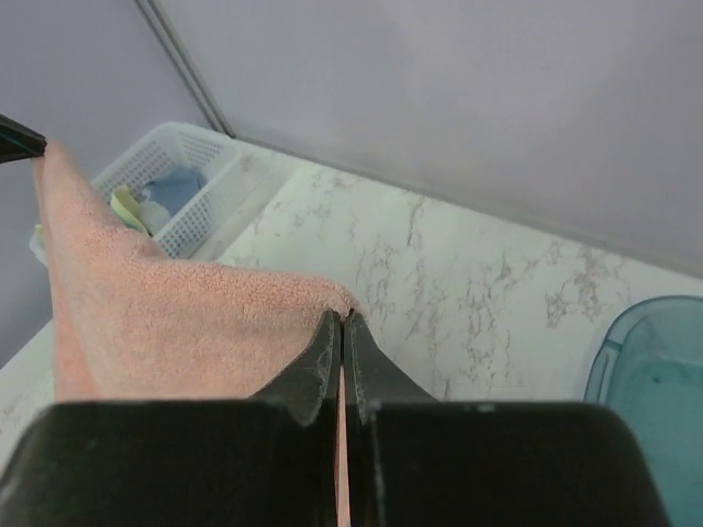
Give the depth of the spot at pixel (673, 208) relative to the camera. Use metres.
0.482
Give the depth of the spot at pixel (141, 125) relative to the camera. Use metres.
0.844
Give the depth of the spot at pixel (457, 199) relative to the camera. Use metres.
0.678
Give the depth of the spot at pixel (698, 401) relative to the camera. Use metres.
0.442
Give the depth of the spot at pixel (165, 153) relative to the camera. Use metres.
0.866
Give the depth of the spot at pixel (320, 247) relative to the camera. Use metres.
0.698
